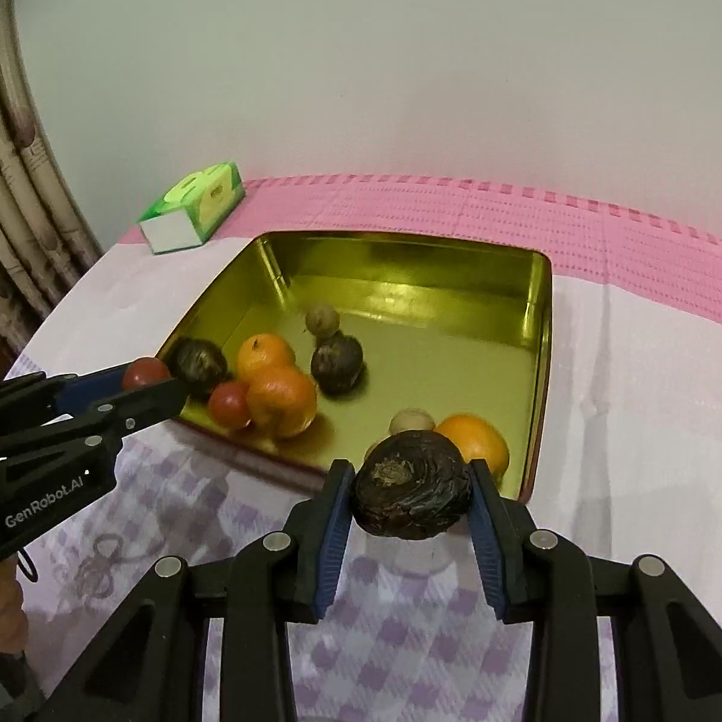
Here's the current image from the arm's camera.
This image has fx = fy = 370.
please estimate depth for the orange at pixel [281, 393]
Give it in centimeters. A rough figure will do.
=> 19
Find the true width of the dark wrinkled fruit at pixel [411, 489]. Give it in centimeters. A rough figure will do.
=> 3
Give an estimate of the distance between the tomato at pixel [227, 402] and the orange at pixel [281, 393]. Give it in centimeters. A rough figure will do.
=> 4
